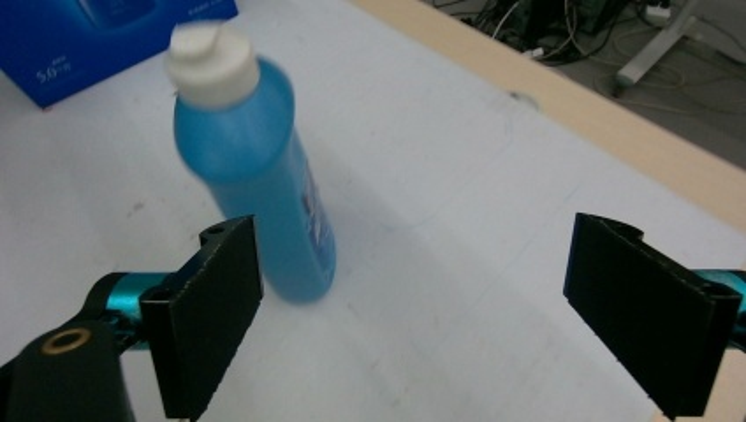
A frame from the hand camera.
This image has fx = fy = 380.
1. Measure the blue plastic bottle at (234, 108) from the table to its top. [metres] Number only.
0.192
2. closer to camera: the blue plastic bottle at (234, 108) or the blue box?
blue plastic bottle
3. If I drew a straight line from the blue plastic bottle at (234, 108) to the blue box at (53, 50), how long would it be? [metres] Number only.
0.372
